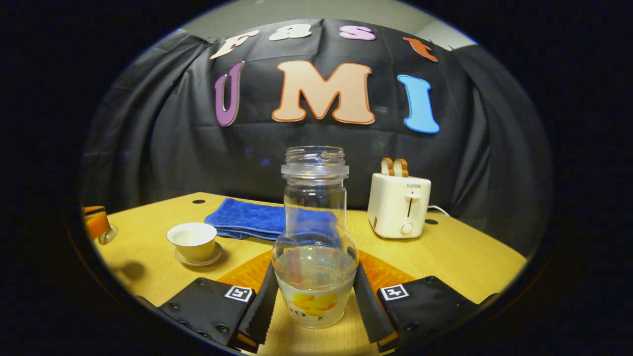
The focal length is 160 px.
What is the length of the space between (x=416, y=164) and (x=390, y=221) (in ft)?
1.06

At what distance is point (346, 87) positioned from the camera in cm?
48.3

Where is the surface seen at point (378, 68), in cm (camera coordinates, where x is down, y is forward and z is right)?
(-54.0, 45.7, 25.7)

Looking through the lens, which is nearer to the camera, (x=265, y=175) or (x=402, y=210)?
(x=402, y=210)

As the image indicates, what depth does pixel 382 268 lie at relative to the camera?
9.9cm

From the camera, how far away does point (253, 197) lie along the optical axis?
0.62m

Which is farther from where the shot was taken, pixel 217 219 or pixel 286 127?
pixel 286 127

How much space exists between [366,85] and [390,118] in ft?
0.58

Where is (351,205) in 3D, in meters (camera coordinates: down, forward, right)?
(0.105, 0.596, 0.132)

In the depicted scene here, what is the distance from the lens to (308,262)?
3.60 inches

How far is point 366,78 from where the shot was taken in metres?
0.47

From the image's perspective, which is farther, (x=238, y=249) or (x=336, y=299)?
(x=238, y=249)

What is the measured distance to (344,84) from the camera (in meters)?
0.48

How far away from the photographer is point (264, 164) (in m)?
0.58

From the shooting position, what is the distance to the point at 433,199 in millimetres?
516

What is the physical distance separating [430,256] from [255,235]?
376 mm

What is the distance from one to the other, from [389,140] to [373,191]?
0.23 meters

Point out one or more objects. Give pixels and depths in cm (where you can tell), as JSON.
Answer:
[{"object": "open teacup", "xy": [192, 241]}, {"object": "water bottle", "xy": [315, 247]}, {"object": "toaster", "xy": [399, 204], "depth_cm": 31.8}]
